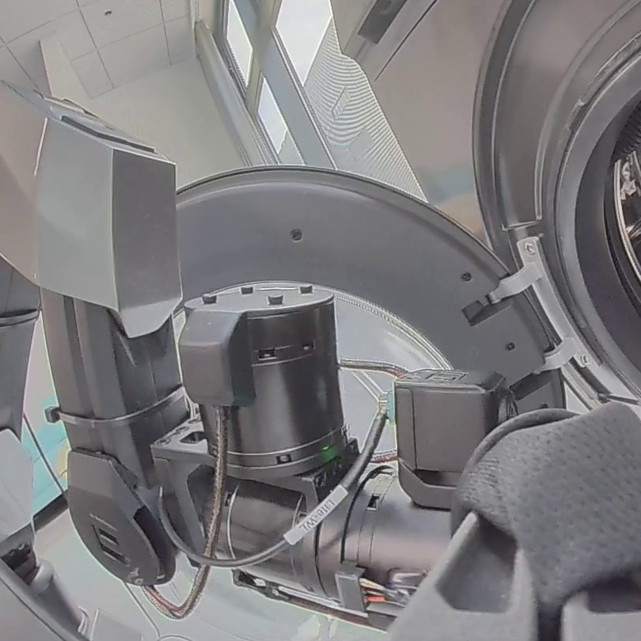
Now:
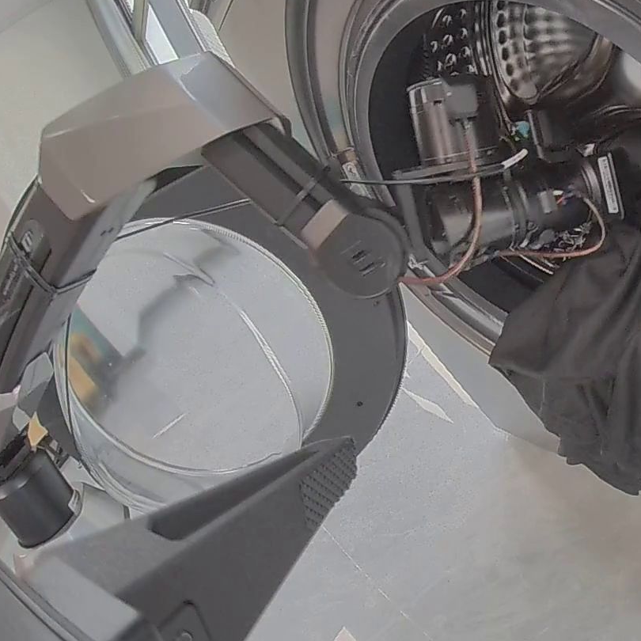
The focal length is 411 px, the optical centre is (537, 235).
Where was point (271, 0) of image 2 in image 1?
[463, 40]
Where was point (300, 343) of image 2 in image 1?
hidden
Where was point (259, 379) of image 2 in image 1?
hidden
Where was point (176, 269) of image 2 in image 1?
hidden
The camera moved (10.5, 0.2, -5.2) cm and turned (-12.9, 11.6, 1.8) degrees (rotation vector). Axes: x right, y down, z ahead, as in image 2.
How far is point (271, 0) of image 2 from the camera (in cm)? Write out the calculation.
Same point in image 1: (463, 40)
Lens distortion: too large to triangulate
Estimated depth: about 25.8 cm
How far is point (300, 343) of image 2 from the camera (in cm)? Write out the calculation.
Same point in image 1: hidden, so can't triangulate
Estimated depth: about 37.7 cm
